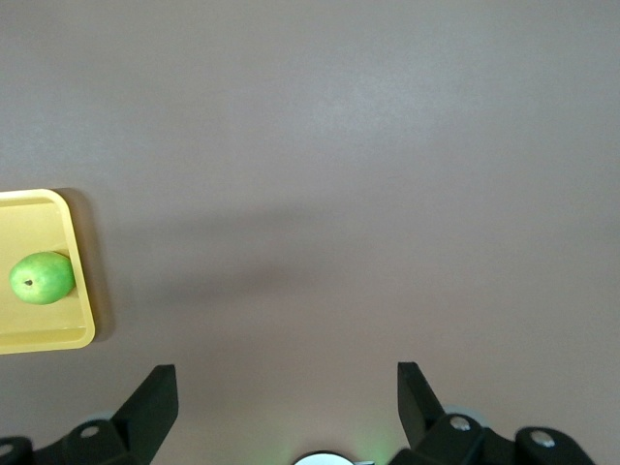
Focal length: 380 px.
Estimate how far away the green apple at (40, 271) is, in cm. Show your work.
Physical size ≈ 7.8 cm
Endpoints: (36, 253), (47, 303)
Apparent size = √((47 - 36)² + (303 - 253)²) = 51 px
Depth = focal length × physical size / apparent size = 380 × 7.8 / 51 = 58.1 cm
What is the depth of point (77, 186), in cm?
58.5
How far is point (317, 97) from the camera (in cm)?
55.1
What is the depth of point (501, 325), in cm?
62.7
